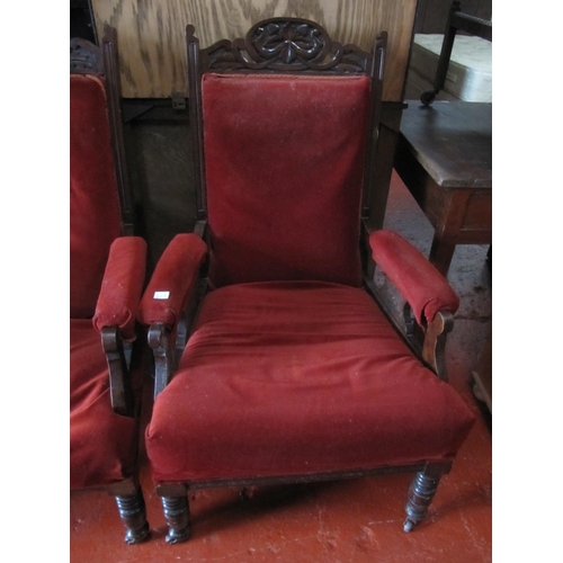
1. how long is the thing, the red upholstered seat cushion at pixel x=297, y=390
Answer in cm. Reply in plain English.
At its longest, the red upholstered seat cushion at pixel x=297, y=390 measures roughly 54 cm.
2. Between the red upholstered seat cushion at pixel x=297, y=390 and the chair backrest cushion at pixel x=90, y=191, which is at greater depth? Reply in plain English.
Between the red upholstered seat cushion at pixel x=297, y=390 and the chair backrest cushion at pixel x=90, y=191, the more distant from the lens is the chair backrest cushion.
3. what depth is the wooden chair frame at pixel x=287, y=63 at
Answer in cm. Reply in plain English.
The wooden chair frame at pixel x=287, y=63 has a depth from the camera of 154 cm.
